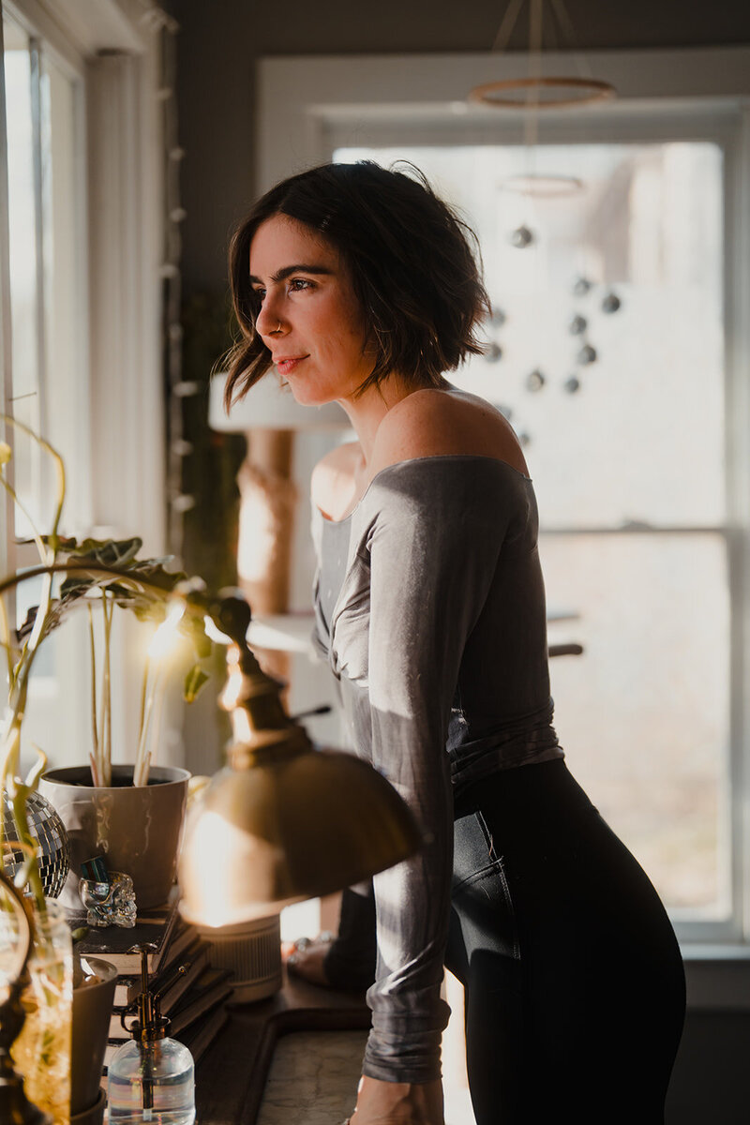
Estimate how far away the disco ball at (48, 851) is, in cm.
107.3
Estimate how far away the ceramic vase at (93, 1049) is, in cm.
85.3
